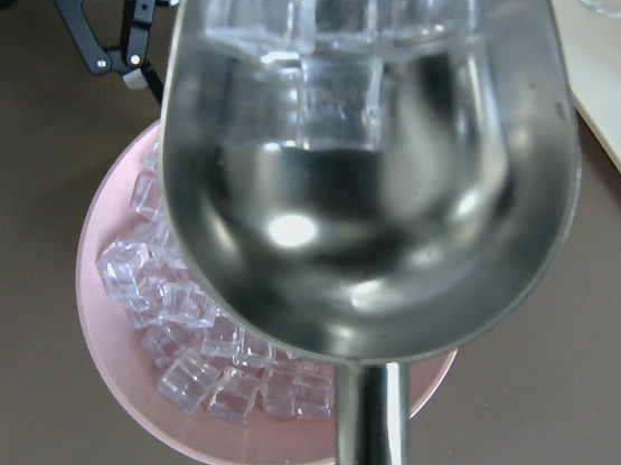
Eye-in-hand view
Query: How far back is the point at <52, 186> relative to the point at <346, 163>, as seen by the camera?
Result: About 0.211 meters
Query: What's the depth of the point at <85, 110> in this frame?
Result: About 0.359 meters
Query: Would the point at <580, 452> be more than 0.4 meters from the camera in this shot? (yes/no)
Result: No
